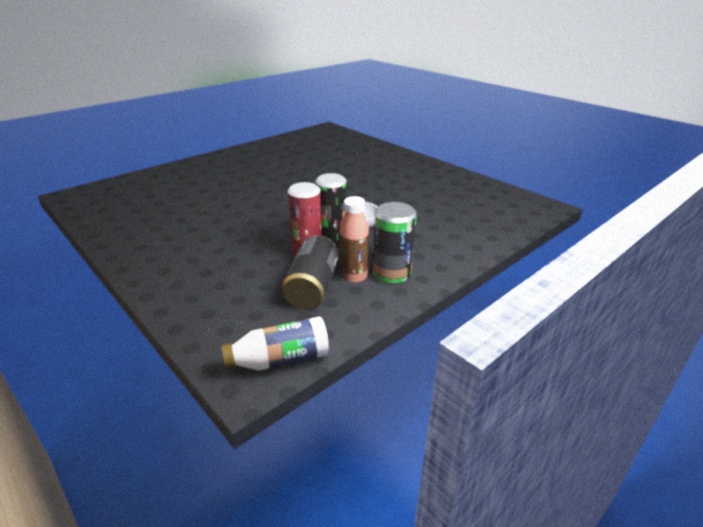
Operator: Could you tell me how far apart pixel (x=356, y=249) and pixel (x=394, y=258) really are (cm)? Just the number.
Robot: 6
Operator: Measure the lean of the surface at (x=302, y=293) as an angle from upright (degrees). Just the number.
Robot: 0
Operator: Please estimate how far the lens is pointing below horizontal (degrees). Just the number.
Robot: 33
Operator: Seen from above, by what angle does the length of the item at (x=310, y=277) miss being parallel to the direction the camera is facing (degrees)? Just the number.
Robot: 9
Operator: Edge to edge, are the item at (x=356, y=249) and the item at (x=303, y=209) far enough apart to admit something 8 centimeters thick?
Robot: No
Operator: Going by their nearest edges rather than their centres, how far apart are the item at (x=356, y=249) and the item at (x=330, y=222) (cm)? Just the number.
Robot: 6
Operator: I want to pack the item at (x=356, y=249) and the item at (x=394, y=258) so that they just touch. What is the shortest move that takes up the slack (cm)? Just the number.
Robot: 1
